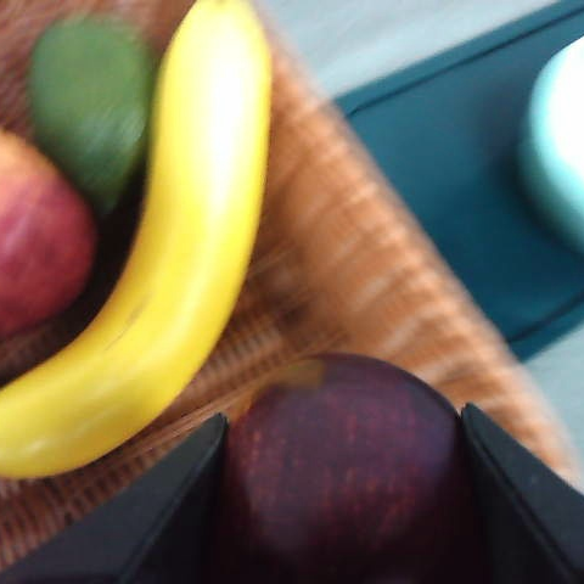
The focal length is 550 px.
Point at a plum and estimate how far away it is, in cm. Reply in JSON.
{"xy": [342, 473], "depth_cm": 8.9}
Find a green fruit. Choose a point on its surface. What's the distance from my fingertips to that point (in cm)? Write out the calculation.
Where the fingertips would meet: pixel (350, 425), depth ≈ 12.3 cm
Green fruit: pixel (91, 105), depth ≈ 21.0 cm
Forward = object depth − fingertip depth = 21.0 − 12.3 = 8.7 cm
Right of the fingertips ≈ -9.7 cm
Down from the fingertips ≈ -10.1 cm
Straight-line distance = √(forward² + right² + down²) = √(8.7² + (-9.7)² + (-10.1)²) = 16.5 cm
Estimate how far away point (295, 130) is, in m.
0.23
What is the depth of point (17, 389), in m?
0.18
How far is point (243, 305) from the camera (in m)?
0.25
